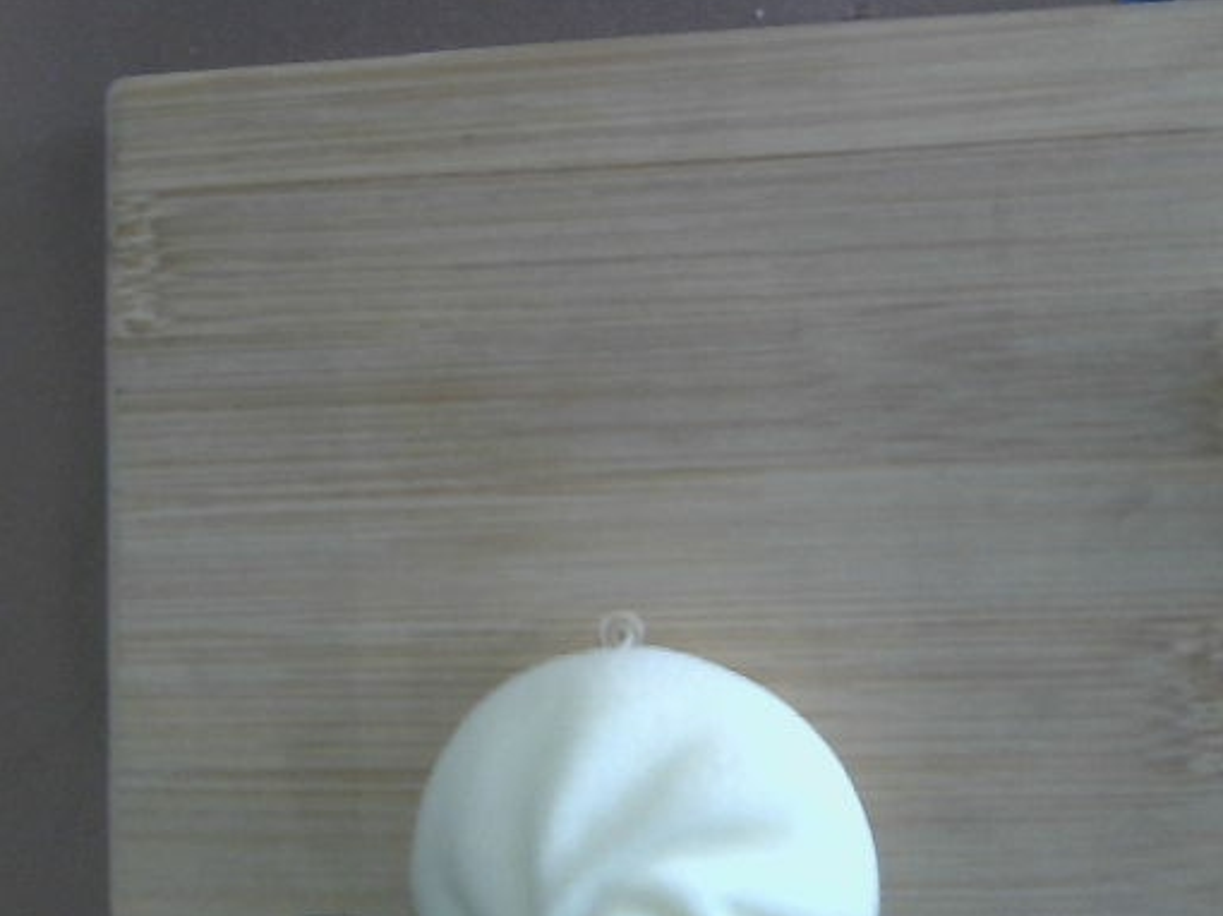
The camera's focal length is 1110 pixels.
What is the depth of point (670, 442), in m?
0.16
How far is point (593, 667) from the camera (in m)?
0.14
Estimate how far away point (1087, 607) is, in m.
0.15
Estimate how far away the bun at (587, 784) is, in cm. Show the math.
Real size ≈ 5.3 cm
Opposite edges: (428, 784), (852, 784)
Apparent size = 852 - 428 = 424 px
Distance from the camera = focal length * real size / apparent size = 1110 * 5.3 / 424 = 13.9 cm
